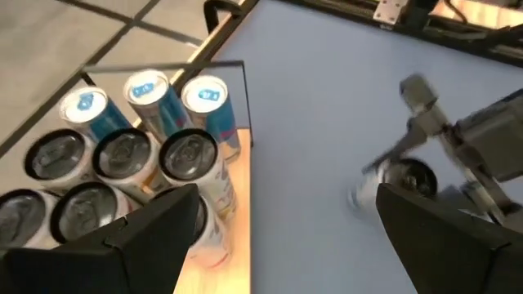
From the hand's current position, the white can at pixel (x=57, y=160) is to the left.
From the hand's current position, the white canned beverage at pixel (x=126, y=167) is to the left.
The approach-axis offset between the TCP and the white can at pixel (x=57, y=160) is 11.5 centimeters.
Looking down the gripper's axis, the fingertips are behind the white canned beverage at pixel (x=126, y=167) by 11.6 centimeters.
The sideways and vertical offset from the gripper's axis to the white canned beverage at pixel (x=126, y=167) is 13.2 centimeters left and 3.8 centimeters down.
